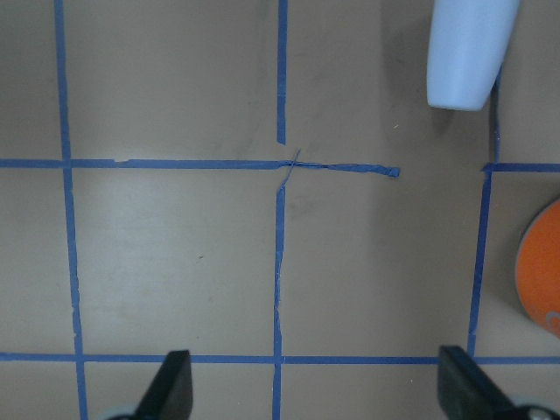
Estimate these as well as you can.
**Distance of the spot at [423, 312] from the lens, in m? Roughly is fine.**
0.50 m

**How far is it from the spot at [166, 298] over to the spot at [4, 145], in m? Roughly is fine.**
0.26 m

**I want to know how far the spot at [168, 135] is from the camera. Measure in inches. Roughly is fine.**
18 in

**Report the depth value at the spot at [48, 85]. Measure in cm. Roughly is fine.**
45 cm

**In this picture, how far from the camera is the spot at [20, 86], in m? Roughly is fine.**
0.45 m

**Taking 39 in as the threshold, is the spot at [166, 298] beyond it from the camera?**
nope

